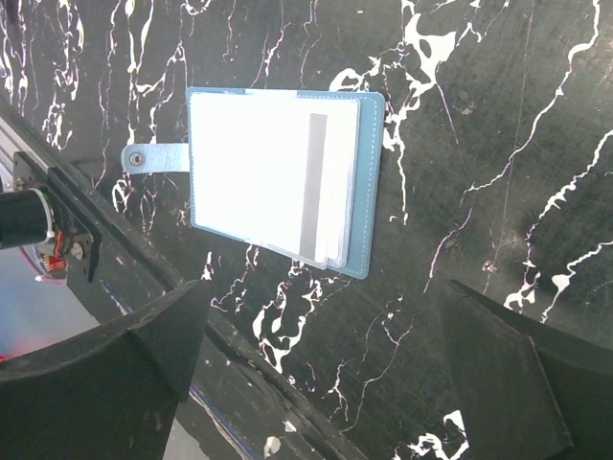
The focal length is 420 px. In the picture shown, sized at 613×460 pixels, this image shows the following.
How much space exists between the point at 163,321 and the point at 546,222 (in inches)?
6.43

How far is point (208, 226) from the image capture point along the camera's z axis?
318mm

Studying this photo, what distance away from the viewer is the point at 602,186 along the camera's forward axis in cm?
16.4

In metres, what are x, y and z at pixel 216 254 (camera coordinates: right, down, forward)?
(-0.070, 0.019, 0.331)

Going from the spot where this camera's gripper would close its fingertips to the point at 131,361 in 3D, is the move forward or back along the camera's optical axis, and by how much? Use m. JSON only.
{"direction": "back", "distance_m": 0.057}

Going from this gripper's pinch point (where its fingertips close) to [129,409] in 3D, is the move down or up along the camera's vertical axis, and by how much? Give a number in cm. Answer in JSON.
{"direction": "down", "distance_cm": 1.8}

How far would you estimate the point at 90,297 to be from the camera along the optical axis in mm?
491

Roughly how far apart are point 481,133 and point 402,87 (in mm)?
47

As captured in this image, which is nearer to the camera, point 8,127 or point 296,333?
point 296,333

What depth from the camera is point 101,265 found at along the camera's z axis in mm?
466

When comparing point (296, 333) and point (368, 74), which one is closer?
point (368, 74)

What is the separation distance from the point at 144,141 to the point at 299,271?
18.9 centimetres

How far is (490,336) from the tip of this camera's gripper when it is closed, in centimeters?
6.5

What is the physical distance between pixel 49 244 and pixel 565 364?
0.57 m

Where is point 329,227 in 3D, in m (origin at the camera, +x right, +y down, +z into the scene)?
(0.013, -0.001, 0.240)

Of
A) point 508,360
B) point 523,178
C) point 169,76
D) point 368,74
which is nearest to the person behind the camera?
point 508,360

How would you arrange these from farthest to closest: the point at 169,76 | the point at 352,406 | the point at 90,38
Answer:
the point at 90,38 > the point at 169,76 > the point at 352,406

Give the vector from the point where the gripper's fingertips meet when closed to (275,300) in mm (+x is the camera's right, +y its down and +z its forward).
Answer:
(-28, 30, 151)

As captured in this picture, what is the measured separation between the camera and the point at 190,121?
307mm

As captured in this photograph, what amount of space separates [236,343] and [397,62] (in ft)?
0.80

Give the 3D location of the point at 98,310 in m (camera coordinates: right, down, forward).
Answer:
(-0.238, 0.092, 0.484)

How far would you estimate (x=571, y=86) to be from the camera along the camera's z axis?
165 mm

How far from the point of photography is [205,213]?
0.32 metres

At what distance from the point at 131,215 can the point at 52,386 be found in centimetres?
35.8

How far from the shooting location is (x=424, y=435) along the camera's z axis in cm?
24.3

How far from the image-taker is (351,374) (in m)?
0.27

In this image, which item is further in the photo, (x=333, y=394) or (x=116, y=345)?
(x=333, y=394)
